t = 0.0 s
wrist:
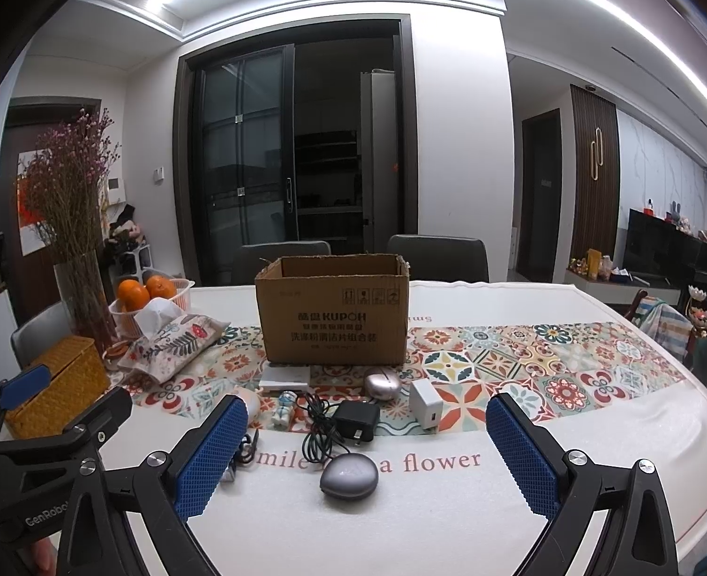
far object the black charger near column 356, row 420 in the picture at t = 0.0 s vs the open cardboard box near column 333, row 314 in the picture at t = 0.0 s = open cardboard box
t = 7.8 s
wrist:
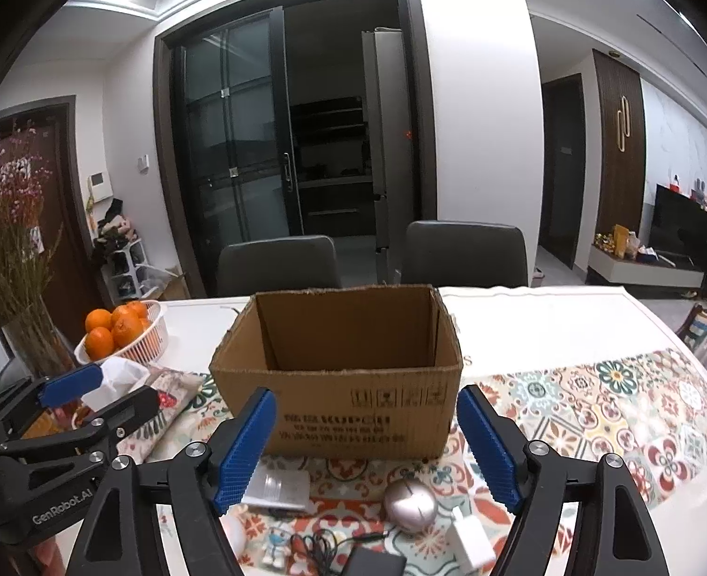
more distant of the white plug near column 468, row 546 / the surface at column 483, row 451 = white plug near column 468, row 546
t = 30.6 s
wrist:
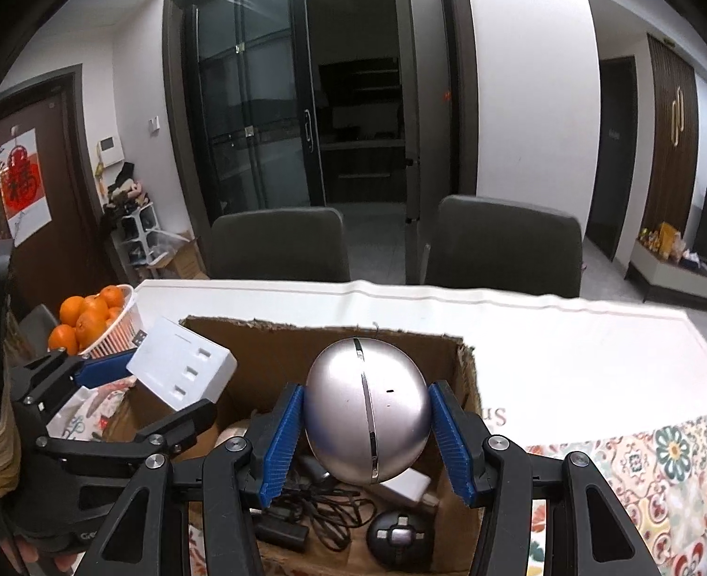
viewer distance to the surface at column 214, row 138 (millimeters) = 1323
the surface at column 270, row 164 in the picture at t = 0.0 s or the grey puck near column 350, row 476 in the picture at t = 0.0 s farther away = surface at column 270, row 164 in the picture at t = 0.0 s
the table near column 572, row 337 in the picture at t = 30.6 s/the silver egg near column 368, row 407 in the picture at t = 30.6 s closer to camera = silver egg
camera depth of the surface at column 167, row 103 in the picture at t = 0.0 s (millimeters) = 1384
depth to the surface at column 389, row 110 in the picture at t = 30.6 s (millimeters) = 2678
